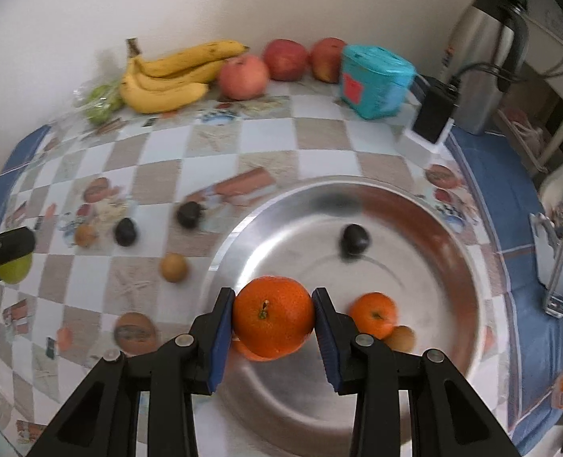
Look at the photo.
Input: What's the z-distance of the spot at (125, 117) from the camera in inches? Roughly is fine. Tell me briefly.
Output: Roughly 13 in from the viewpoint.
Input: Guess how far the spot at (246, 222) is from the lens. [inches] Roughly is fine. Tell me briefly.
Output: Roughly 8 in.
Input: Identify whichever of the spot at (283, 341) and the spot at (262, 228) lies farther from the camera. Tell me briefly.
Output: Farther: the spot at (262, 228)
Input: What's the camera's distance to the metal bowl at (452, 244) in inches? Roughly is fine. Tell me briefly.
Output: Somewhere near 7 in.
